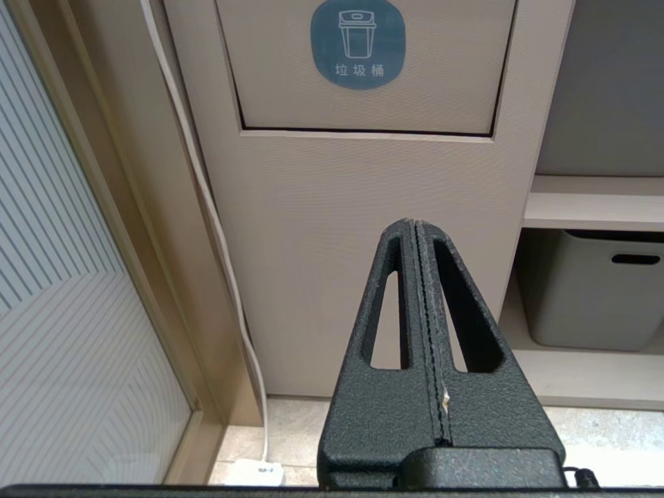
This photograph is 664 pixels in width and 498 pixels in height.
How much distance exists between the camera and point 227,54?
473mm

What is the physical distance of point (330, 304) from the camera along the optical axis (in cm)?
68.7

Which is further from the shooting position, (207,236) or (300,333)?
(300,333)

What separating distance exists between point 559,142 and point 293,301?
0.453 meters

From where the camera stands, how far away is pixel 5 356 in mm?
385

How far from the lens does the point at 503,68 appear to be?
453 mm

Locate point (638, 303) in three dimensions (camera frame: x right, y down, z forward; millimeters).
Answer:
(567, 100, 768)

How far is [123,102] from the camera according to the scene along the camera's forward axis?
0.450 metres

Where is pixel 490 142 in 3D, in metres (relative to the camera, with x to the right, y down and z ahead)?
(0.182, -0.122, 0.496)

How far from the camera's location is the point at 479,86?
0.469m

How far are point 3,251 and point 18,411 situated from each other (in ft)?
0.454

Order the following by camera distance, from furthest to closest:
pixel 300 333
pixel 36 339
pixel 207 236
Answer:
pixel 300 333, pixel 207 236, pixel 36 339

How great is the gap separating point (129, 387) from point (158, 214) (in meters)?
0.212

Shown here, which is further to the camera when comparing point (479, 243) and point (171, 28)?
point (479, 243)

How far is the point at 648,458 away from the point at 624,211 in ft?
1.591

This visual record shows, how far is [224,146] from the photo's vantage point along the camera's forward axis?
52.8 centimetres

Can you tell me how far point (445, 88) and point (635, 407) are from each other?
2.421 ft

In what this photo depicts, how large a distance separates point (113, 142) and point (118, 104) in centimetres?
3.8

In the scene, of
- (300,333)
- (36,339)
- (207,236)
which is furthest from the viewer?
(300,333)

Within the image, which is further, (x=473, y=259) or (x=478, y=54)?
(x=473, y=259)

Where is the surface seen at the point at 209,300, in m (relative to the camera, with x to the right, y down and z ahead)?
(-0.166, 0.071, 0.634)

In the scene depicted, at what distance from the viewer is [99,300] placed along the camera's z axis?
49.1 centimetres

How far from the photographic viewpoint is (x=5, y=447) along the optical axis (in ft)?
1.285
